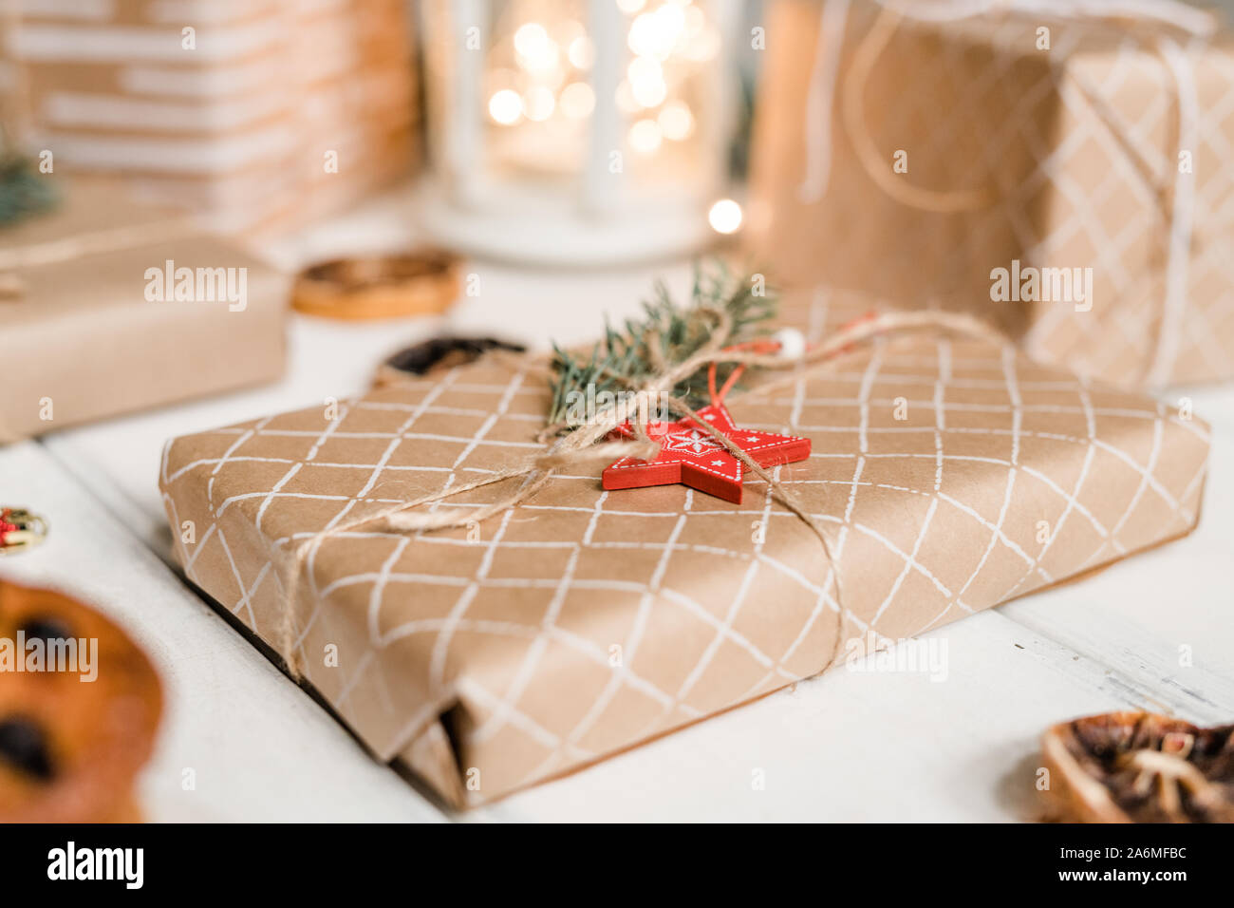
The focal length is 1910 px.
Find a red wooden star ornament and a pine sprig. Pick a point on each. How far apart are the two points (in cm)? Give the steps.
Red wooden star ornament: pixel (701, 455), depth ≈ 41.3 cm
Pine sprig: pixel (670, 333), depth ≈ 46.5 cm
Difference in the image plane ≈ 3.0 cm
Depth difference = 46.5 − 41.3 = 5.2 cm
Distance = √(difference in the image plane² + depth difference²) = √(3.0² + 5.2²) = 6.0 cm
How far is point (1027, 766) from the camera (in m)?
0.376
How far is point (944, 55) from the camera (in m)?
0.552
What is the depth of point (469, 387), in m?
0.455
